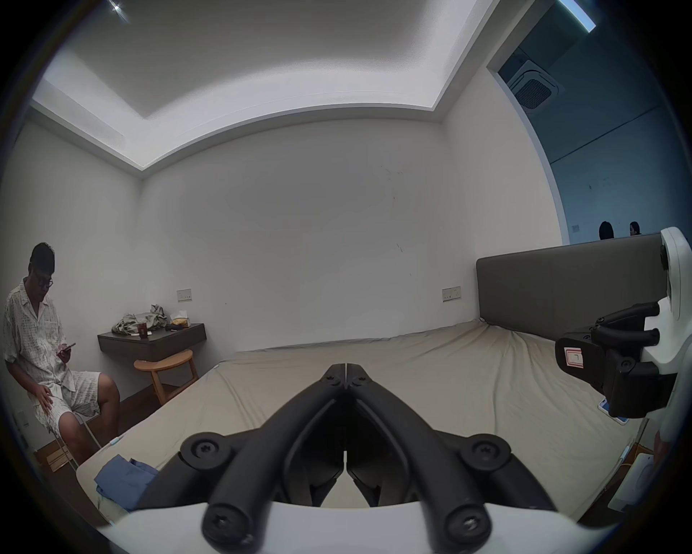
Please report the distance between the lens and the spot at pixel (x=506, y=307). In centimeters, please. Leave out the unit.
112

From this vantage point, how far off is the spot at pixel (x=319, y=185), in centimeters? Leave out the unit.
145

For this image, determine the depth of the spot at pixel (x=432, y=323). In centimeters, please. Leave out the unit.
148

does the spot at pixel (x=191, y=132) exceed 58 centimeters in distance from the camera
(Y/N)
Y

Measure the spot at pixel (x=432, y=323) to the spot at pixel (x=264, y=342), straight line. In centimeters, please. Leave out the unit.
129

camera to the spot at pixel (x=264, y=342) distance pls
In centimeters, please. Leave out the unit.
142

